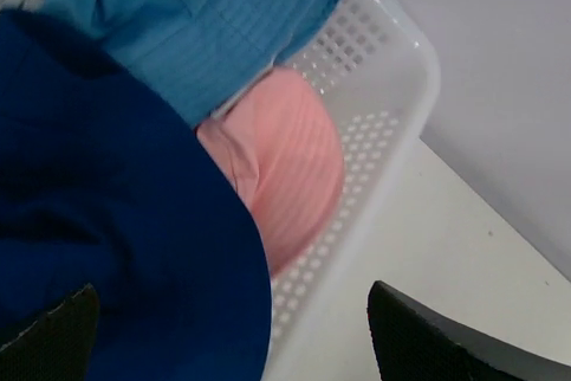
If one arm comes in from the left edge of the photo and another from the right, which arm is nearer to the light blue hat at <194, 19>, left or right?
Left.
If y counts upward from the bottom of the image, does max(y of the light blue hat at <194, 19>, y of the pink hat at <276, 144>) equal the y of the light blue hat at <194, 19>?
Yes.
